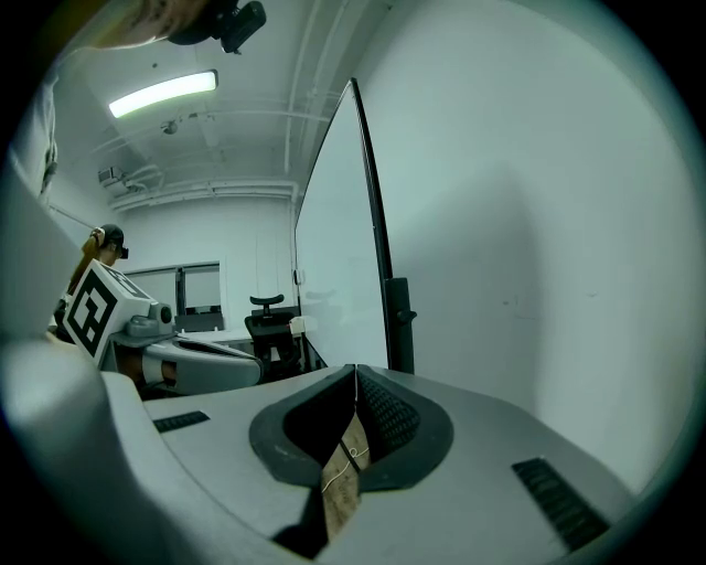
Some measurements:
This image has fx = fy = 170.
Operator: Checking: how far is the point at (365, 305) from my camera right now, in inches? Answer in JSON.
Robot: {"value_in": 12.7}
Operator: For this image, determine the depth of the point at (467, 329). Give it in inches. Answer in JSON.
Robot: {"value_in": 19.1}
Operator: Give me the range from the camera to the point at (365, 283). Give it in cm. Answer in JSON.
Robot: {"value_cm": 31.7}
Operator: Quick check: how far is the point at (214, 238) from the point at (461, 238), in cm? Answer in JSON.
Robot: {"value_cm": 307.9}
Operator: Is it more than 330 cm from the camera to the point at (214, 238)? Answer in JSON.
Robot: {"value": false}
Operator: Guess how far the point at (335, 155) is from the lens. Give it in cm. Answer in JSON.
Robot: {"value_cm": 41.9}
